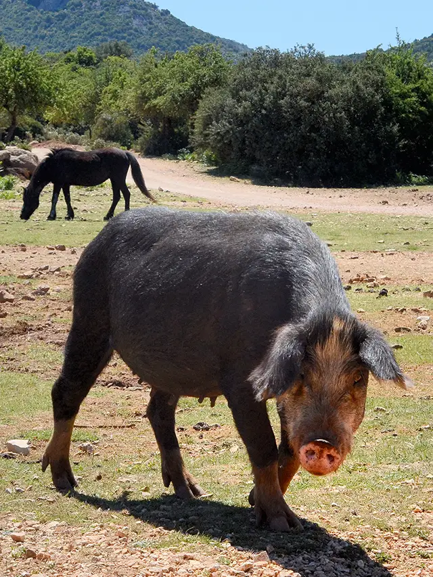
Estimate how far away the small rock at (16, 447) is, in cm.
668.8
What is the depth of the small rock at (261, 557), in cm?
424.2
